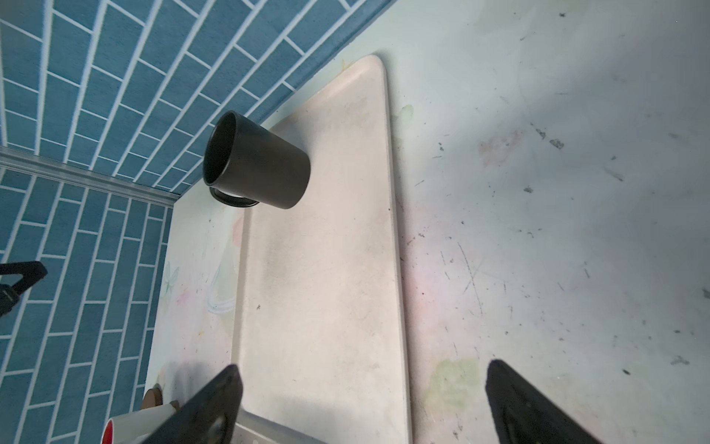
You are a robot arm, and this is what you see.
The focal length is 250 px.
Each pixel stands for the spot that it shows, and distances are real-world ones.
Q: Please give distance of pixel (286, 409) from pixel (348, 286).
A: 15.0 cm
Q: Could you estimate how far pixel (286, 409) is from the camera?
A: 27.3 cm
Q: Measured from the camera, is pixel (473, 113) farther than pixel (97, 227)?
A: No
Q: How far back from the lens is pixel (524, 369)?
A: 15.4 cm
